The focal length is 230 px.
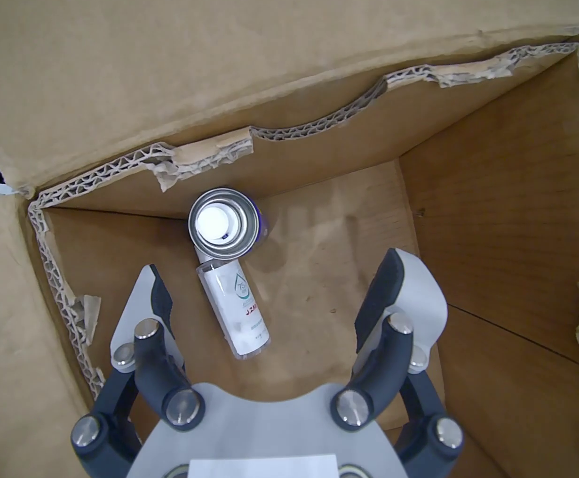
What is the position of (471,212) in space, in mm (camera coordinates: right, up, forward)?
(135, 19, 170)

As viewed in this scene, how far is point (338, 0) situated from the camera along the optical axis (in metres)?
0.070

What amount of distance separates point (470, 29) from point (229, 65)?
0.274 feet

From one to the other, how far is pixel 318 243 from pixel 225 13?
0.619 ft

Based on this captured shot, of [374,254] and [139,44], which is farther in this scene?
[374,254]

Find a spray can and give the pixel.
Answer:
(223, 223)

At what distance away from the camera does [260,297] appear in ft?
0.774

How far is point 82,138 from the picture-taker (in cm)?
7.4

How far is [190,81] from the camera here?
0.072m

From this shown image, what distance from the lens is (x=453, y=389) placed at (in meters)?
0.221

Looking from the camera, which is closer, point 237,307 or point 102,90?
point 102,90

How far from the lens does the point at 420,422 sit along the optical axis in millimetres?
68

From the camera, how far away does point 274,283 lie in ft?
0.772

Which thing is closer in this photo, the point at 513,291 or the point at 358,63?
the point at 358,63

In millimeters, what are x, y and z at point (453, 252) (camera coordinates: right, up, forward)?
(139, -13, 195)

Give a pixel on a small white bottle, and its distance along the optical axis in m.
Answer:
(241, 303), 0.192 m

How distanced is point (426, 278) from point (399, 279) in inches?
0.43

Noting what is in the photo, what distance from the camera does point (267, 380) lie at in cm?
24.0

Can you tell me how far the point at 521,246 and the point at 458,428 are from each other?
13.1cm
